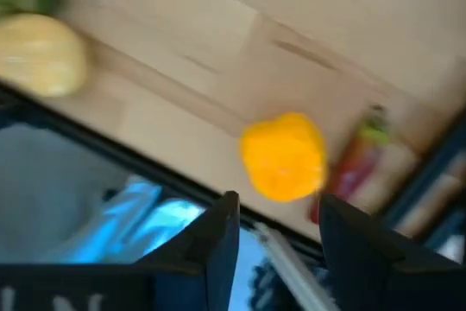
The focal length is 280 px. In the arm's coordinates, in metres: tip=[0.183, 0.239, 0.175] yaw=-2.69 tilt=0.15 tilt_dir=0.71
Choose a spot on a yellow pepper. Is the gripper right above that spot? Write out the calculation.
Yellow pepper: at (284, 157)
Spot straight below the gripper: (288, 117)
Gap right in the image ≈ -0.001 m
Gap up in the image ≈ -0.026 m
Image right, in the arm's axes = (cos(yaw), sin(yaw)) = (cos(-2.69), sin(-2.69)) = (-0.900, -0.436)
Image up, in the arm's axes = (-sin(yaw), cos(yaw)) = (0.436, -0.900)
Move = gap right × image right + gap up × image up = -0.001 × (-0.900, -0.436) + (-0.026) × (0.436, -0.900) = (-0.010, 0.024) m
New position = tip + move = (0.183, 0.239) + (-0.010, 0.024) = (0.173, 0.263) m
Length of the move = √((-0.010)² + 0.024²) = 0.026 m
Lined up (within 0.02 m)? 0.026 ≥ 0.02, so no
